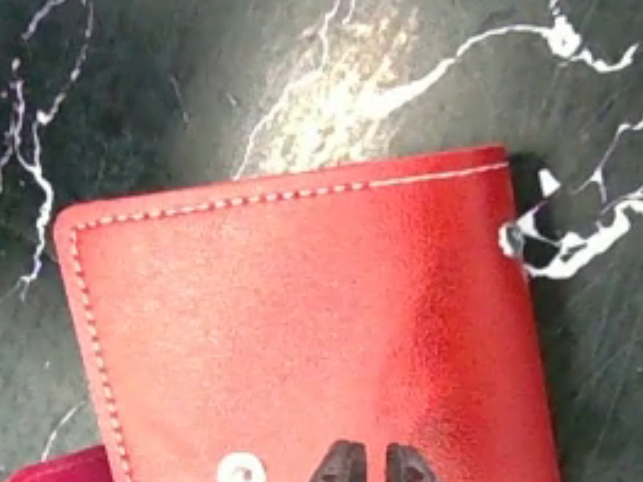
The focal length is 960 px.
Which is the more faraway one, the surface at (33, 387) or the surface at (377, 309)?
surface at (33, 387)
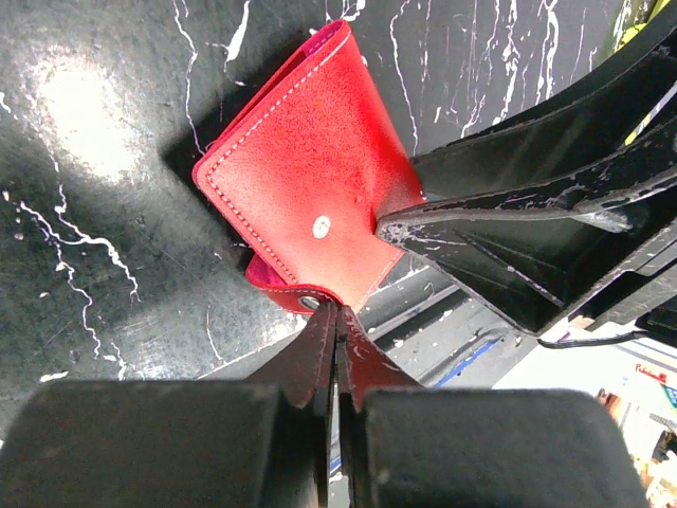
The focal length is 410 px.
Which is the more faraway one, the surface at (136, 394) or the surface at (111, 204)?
surface at (111, 204)
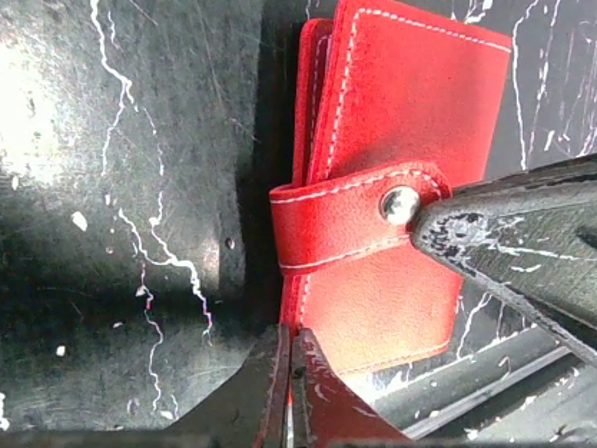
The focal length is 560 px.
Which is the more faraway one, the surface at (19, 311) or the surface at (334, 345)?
surface at (334, 345)
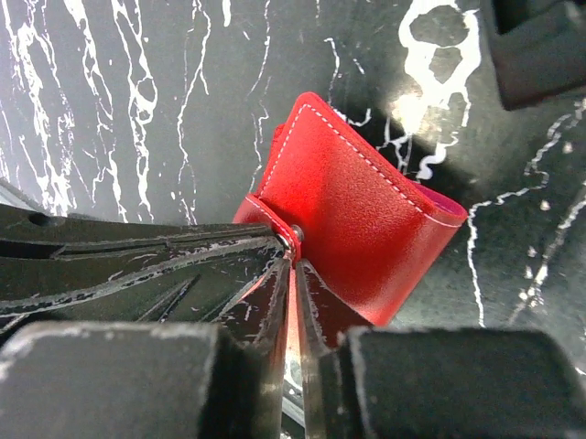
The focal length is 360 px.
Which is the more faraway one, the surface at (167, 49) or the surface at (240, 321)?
surface at (167, 49)
